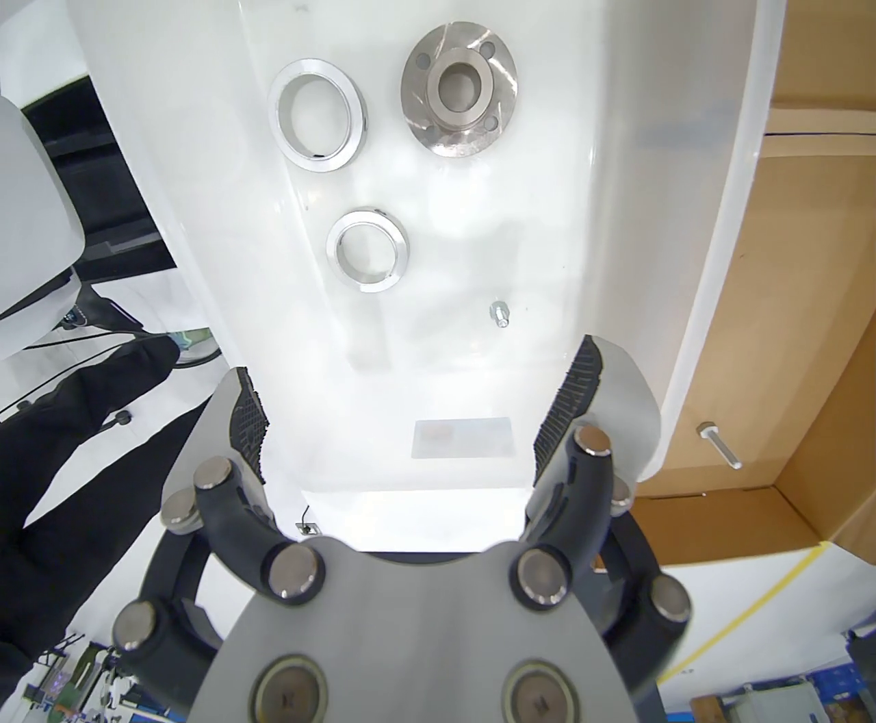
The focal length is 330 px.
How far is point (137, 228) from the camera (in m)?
0.554
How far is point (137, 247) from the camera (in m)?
0.583
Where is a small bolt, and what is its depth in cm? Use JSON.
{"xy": [501, 316], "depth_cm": 21.1}
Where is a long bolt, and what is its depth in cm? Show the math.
Position in the image: (718, 446)
Edges: (701, 423), (742, 465)
Size in pixels = sqrt((742 - 701)**2 + (465 - 423)**2) = 59 px
Real size ~ 4.1 cm
Depth = focal length * real size / size in pixels = 330 * 4.1 / 59 = 22.9 cm
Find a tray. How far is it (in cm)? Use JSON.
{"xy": [711, 272], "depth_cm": 10.6}
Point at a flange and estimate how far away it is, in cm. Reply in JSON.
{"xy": [458, 88], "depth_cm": 14.5}
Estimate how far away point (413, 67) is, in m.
0.148
